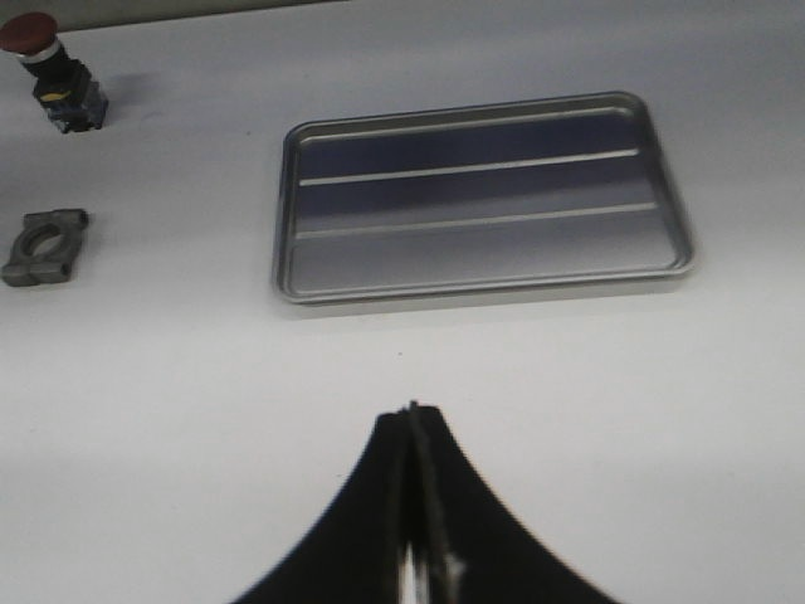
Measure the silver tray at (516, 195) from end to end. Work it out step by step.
Physical span ≈ 23.4 cm
Edge pixels: (279, 214), (669, 182)
Span in pixels = √((669 - 279)² + (214 - 182)²) = 391 px
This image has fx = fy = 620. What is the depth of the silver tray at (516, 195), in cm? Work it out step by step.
Distance from the camera = focal length × physical span / span in pixels = 620 × 23.4 / 391 = 37.1 cm
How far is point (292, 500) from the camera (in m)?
0.295
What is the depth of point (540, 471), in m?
0.289
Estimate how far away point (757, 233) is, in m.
0.348
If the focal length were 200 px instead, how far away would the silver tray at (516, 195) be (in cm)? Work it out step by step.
Distance from the camera = focal length × physical span / span in pixels = 200 × 23.4 / 391 = 12.0 cm
